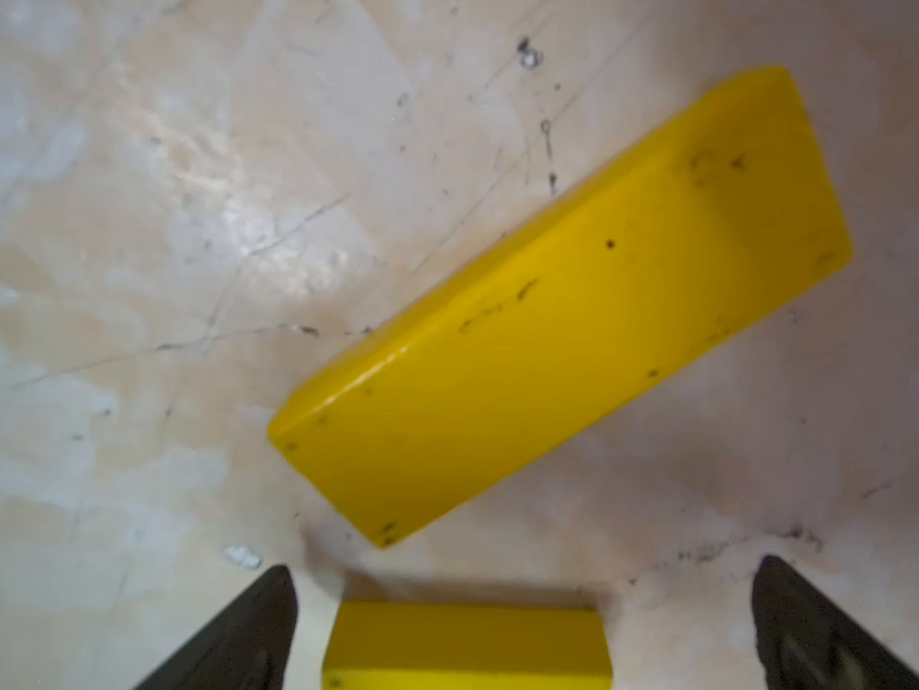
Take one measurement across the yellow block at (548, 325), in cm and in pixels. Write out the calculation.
Actual size ≈ 8.9 cm
Edges: (310, 480), (818, 151)
Size in the image = √((818 − 310)² + (480 − 151)²) = 605 px
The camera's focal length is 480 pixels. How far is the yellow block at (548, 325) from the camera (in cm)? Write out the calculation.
Depth = focal length × actual size / size in the image = 480 × 8.9 / 605 = 7.1 cm
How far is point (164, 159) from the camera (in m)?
0.07
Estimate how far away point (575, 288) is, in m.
0.07
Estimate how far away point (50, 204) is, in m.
0.07
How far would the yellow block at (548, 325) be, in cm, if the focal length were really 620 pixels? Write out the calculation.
Depth = focal length × actual size / size in the image = 620 × 8.9 / 605 = 9.1 cm
